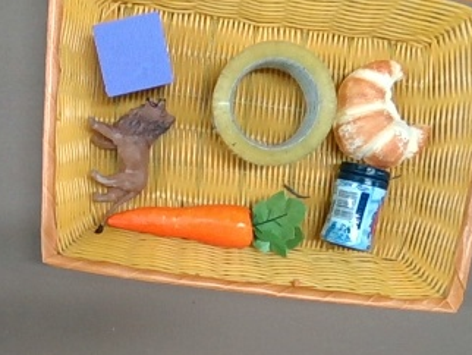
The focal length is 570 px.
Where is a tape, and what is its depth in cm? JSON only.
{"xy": [282, 56], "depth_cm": 50.7}
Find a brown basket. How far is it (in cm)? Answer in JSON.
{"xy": [220, 5], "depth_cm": 52.8}
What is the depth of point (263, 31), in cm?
54.5
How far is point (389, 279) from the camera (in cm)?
54.9
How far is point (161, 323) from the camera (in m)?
0.583
